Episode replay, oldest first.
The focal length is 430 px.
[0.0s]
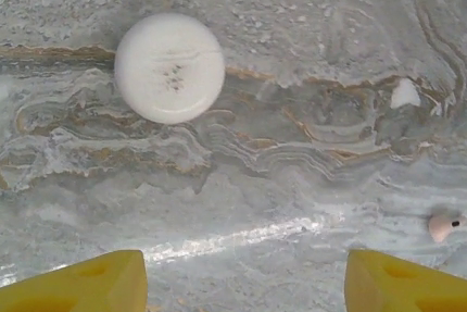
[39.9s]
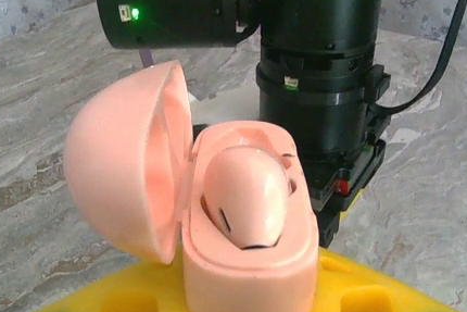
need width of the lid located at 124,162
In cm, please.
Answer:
2 cm
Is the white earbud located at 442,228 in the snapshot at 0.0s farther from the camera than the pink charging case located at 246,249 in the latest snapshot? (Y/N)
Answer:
Y
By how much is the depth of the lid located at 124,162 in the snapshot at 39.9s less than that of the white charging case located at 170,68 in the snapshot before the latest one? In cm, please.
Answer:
12 cm
